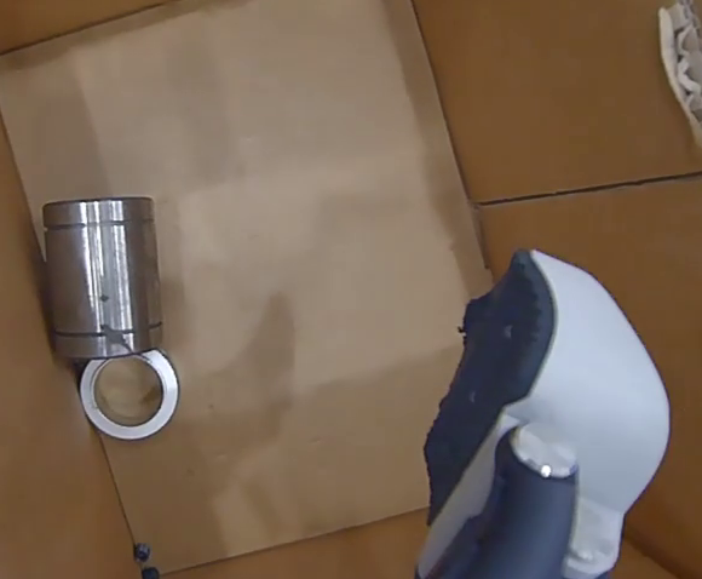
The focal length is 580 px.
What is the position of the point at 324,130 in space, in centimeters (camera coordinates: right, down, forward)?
(-1.5, -8.0, 29.5)

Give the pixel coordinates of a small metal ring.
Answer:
(130, 394)

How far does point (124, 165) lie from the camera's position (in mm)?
275

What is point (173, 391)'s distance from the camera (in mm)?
279

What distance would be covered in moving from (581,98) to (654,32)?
0.040 meters

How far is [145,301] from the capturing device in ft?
0.814

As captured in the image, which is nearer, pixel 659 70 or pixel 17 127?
pixel 659 70

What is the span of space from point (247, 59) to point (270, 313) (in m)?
0.129

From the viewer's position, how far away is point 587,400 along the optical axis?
8.5cm

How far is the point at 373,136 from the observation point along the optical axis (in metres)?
0.301

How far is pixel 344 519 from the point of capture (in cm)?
31.2

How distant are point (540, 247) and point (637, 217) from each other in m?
0.064

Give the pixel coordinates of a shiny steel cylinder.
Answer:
[101,292]

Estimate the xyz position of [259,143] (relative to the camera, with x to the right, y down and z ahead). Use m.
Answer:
(-0.048, -0.073, 0.289)

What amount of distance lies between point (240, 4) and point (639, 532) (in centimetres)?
29.3

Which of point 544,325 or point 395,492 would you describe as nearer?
point 544,325

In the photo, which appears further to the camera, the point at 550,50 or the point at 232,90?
the point at 232,90

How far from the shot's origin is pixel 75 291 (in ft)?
0.765

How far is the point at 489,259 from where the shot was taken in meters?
0.318
